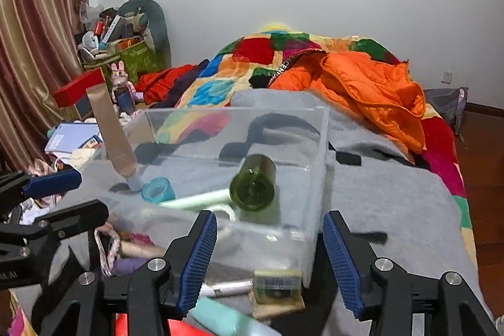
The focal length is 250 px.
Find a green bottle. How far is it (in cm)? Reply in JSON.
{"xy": [253, 185], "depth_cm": 21.4}
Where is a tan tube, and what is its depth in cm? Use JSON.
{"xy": [120, 153], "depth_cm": 26.5}
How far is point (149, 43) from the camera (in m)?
1.595
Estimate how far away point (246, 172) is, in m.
0.214
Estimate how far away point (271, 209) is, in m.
0.249
